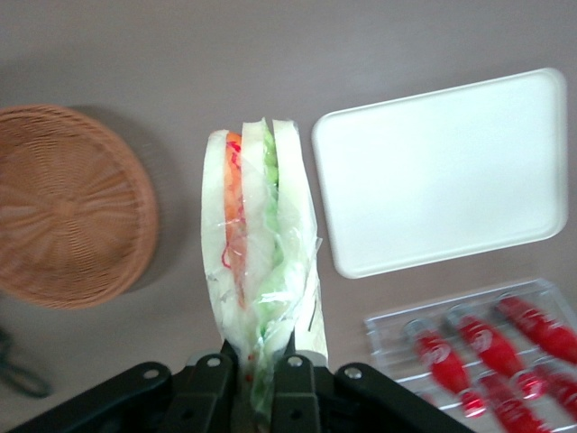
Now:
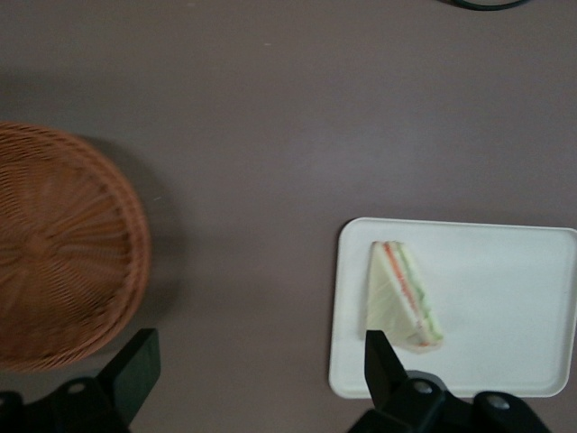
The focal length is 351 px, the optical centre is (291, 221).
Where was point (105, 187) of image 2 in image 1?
[98, 145]
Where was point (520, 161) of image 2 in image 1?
[478, 13]
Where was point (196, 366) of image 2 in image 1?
hidden
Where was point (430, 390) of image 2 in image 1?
on the gripper
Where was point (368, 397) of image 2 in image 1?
[376, 274]
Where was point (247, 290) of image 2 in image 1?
hidden
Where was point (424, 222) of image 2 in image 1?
[391, 102]
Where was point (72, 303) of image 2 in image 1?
[106, 249]
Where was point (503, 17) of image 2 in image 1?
out of view
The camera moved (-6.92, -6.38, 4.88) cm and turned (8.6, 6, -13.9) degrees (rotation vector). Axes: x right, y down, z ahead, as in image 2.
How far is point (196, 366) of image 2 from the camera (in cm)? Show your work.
Same point in image 1: hidden, so can't triangulate
Depth ~ 49.1 cm
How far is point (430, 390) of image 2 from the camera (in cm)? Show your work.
Same point in image 1: it moves with the camera, so can't triangulate
Depth ~ 10.1 cm
